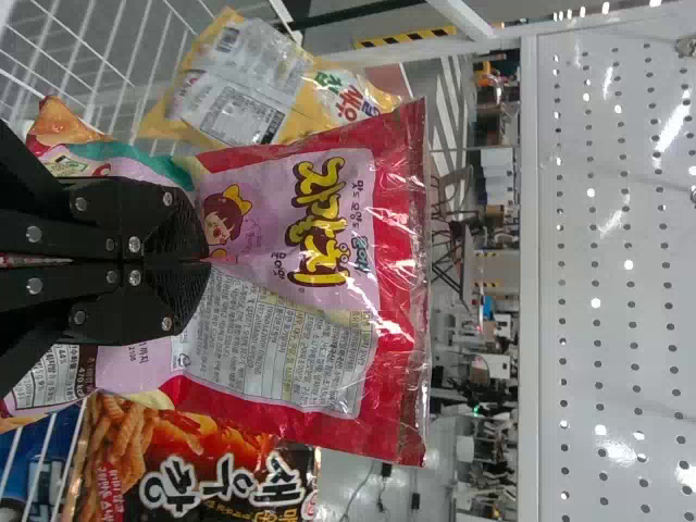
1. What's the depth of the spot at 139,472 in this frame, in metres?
0.337 m.
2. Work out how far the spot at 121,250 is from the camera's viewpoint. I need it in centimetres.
12.2 cm.
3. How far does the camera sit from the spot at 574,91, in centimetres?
40.0 cm.
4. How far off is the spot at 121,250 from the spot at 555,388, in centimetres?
32.7 cm.
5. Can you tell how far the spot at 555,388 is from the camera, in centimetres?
33.5 cm.
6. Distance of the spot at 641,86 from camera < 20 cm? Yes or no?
No.
